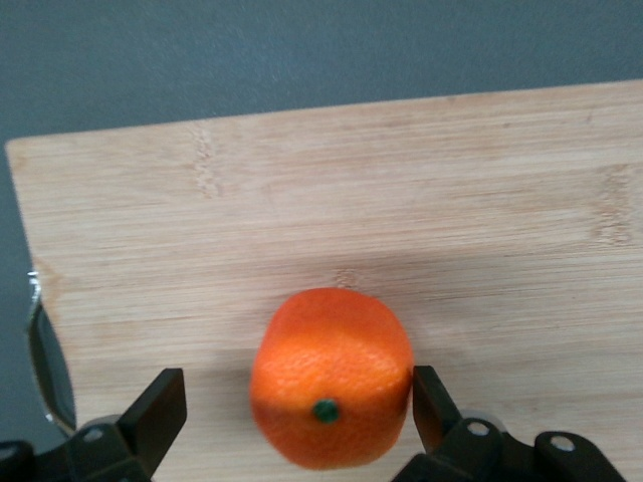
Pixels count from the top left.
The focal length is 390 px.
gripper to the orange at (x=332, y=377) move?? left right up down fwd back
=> right by 1.3 cm, up by 1.9 cm, back by 2.8 cm
